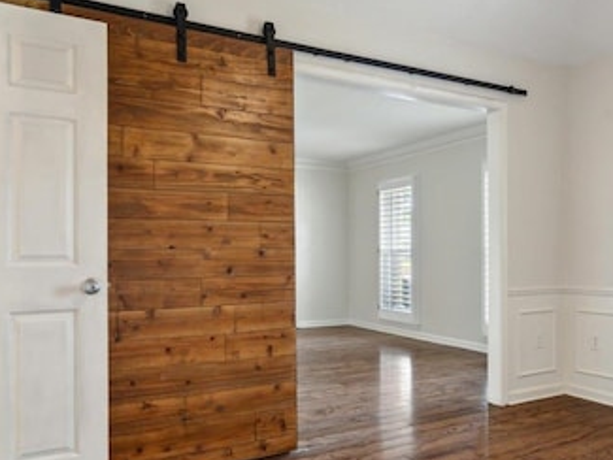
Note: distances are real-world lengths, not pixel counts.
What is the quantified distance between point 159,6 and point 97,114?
0.71m

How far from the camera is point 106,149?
276cm

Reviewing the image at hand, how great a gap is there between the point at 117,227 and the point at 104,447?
1.01 meters

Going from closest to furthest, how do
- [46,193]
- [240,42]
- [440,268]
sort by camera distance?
[46,193] → [240,42] → [440,268]

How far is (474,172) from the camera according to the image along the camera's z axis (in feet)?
20.9

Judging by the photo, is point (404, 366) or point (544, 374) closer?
point (544, 374)

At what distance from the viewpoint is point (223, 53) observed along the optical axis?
123 inches

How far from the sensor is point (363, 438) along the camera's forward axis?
339 cm

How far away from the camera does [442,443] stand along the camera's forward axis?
3.22 metres

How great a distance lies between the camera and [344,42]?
3.44 metres

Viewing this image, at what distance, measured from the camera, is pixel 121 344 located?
2.84 meters

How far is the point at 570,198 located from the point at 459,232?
2.41m

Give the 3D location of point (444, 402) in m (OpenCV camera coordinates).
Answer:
(1.04, 1.29, 4.11)

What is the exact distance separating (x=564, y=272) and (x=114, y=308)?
10.7 feet

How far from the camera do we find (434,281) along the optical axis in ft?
22.9

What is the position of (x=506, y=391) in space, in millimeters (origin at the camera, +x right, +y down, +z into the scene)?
(1484, 1191, 3992)

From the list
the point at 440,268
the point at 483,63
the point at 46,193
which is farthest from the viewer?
the point at 440,268

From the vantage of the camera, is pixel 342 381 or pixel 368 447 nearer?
pixel 368 447

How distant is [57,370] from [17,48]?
1.38 meters

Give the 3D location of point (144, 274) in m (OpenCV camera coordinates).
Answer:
(-0.77, 0.22, 2.90)

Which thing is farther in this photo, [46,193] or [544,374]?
[544,374]

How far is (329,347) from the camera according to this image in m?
6.71

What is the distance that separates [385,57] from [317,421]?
241 centimetres
